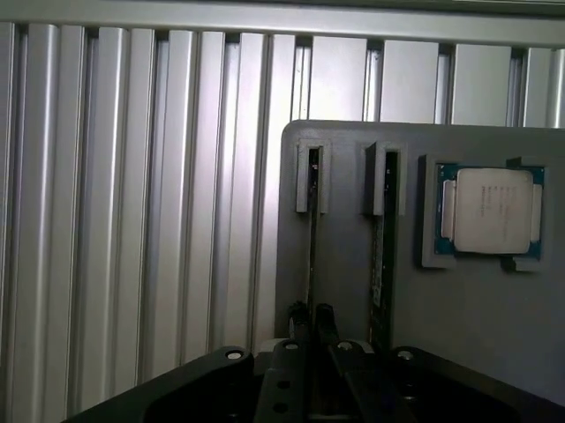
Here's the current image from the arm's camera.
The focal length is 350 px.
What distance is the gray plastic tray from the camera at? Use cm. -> about 18.3 cm
